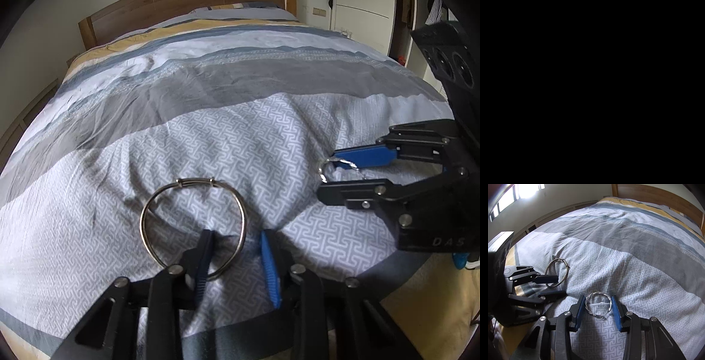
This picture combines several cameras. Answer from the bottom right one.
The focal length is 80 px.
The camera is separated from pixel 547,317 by 10 cm.
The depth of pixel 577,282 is 13 cm.
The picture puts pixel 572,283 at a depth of 13 cm.
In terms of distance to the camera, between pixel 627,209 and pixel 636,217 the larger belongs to pixel 627,209.
